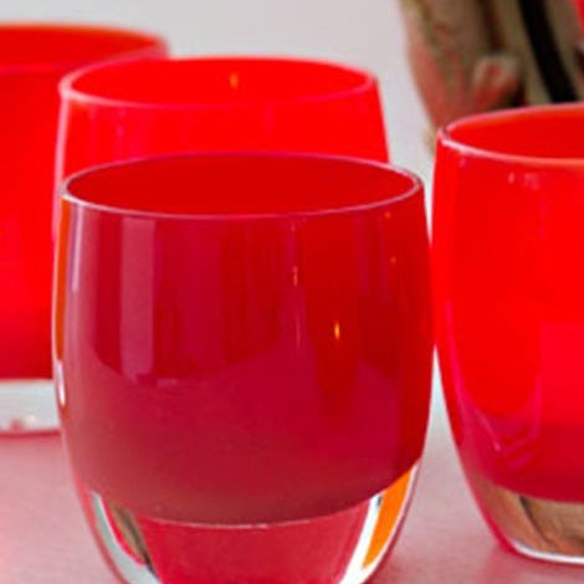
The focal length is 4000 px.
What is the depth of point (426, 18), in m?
1.133
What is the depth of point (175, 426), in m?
0.817
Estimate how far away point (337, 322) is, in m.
0.824
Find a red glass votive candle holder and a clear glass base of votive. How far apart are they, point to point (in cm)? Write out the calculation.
Red glass votive candle holder: pixel (582, 310), depth ≈ 84.8 cm
Clear glass base of votive: pixel (247, 551), depth ≈ 83.6 cm
Difference in the image plane ≈ 8.6 cm
Depth difference = 84.8 - 83.6 = 1.2 cm
Distance = √(difference in the image plane² + depth difference²) = √(8.6² + 1.2²) = 8.7 cm
